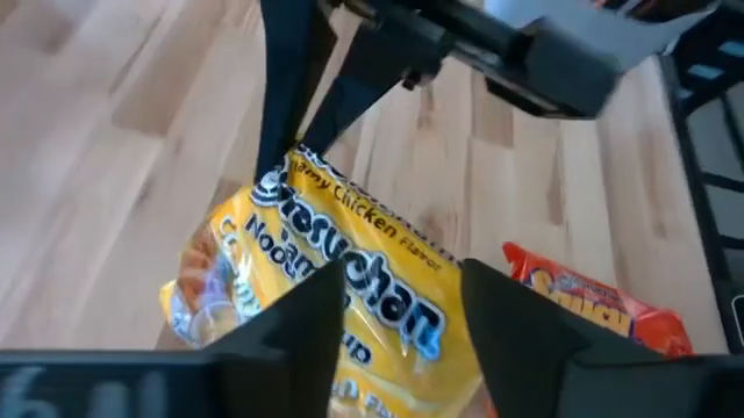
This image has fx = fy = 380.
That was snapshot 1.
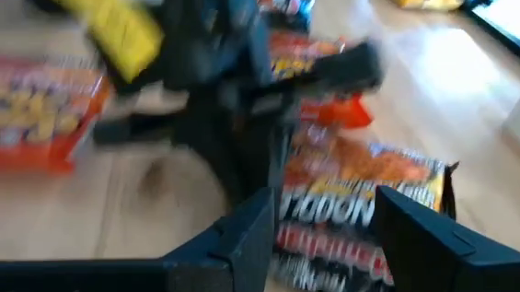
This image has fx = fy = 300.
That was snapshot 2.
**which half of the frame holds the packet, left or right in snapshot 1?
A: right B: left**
A: right

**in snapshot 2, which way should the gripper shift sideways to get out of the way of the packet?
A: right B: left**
A: right

